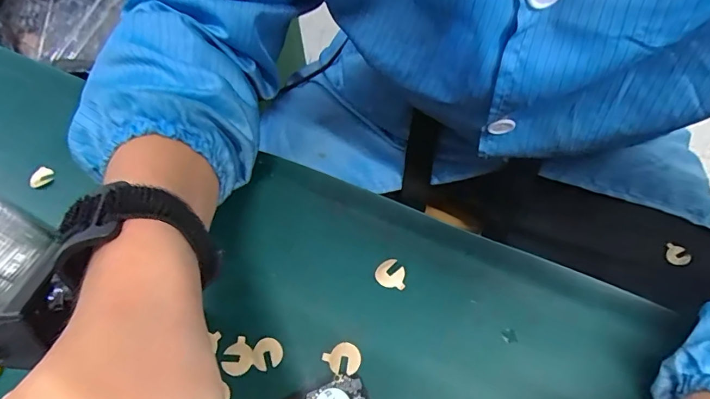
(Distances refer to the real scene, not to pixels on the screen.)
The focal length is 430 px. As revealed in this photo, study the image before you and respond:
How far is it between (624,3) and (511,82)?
7.0cm

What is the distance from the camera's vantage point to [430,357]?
239 millimetres

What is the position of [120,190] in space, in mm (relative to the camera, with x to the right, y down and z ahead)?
(-100, -4, 182)

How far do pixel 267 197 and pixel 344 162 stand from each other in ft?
0.684

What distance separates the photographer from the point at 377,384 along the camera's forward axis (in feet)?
0.762

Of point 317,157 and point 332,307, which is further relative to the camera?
point 317,157

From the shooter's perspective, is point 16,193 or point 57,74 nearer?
point 16,193

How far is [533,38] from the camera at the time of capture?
9.60 inches

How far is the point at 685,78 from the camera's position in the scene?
24.5cm

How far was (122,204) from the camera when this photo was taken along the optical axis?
0.580 feet

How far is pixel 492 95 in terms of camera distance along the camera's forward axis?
0.277 meters

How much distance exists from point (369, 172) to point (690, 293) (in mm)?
325

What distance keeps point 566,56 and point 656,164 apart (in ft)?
0.860

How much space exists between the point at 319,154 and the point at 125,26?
0.249 metres

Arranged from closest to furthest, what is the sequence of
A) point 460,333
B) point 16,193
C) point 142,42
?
point 460,333
point 142,42
point 16,193

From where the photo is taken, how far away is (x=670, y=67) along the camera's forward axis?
247 millimetres

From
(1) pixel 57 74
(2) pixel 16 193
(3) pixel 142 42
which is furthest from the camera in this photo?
(1) pixel 57 74

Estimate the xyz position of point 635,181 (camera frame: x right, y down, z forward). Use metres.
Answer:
(0.271, -0.018, 0.414)

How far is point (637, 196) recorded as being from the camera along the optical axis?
1.340ft

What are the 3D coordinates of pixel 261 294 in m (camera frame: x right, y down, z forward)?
(-0.057, 0.058, 0.260)

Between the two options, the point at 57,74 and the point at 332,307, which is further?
the point at 57,74

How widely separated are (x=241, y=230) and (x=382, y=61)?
0.160 m

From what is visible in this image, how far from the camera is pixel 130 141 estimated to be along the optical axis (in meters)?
0.223
